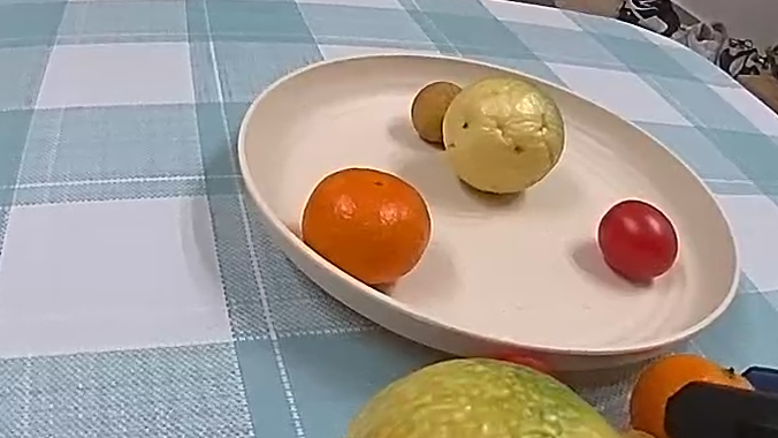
Operator: If the cream plate seen at (510, 272) were nudged away from the picture's centre line, which way would it travel, right or left?
Robot: Right.
Operator: If the photo were flipped horizontally, which side would the red tomato seen at (639, 241) be on, left or right?
Robot: Left.
Operator: If the cream plate seen at (510, 272) swapped spots with whatever lies at the centre of the frame, would the cream plate seen at (510, 272) head left or right?
Robot: Left.
